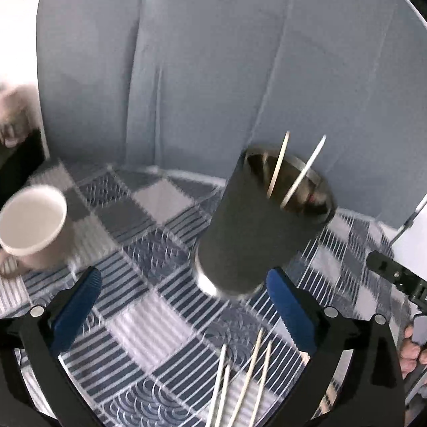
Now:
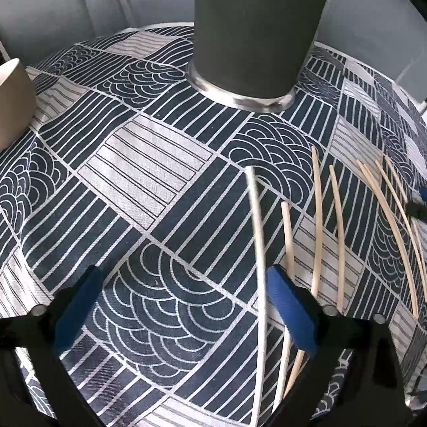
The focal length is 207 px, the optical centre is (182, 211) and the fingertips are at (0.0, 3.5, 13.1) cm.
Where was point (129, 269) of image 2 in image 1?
[136, 388]
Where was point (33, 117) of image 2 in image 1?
[69, 253]
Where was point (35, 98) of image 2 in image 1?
[72, 231]
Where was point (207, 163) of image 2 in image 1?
[190, 338]
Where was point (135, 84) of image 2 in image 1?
[152, 257]
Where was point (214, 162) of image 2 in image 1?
[194, 338]
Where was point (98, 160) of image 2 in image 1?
[122, 320]
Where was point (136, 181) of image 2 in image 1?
[146, 341]
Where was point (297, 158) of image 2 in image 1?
[246, 338]
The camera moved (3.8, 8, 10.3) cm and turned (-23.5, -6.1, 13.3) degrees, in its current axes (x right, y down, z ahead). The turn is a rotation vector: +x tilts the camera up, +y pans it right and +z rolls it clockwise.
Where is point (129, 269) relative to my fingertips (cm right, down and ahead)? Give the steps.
Match in image 1: (136, 388)
Lens distortion: noticeable, but triangulation still works here
With the camera's turn undone = (136, 388) rotated by (23.5, 6.1, -13.3) degrees = (190, 276)
Shift in x = 190 - 129 = 61 px
Pixels from centre = 190 - 182 = 8 px
Depth = (focal length * move right - pixels from centre * move ahead) / shift = (207 * 3.8 - 8 * 10.3) / 61 = (786.6 - 82.4) / 61 = 704.2 / 61 = 11.5 cm
Right of the camera ≈ -3.1 cm
Down from the camera ≈ 3.4 cm
Offset = (right, down, depth) - fingertips = (-3.1, 3.4, 11.5) - (0.0, 3.5, 13.1) = (-3.1, -0.1, -1.6) cm
Would the fingertips close on that exact spot? maybe
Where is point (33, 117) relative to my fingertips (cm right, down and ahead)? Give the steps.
Match in image 1: (69, 253)
Lens distortion: too large to triangulate
Estimated depth ≈ 16.3 cm
Right of the camera ≈ -16.2 cm
Down from the camera ≈ -10.2 cm
Offset = (right, down, depth) - fingertips = (-16.2, -10.2, 16.3) - (0.0, 3.5, 13.1) = (-16.2, -13.7, 3.2) cm
Would the fingertips close on that exact spot? no
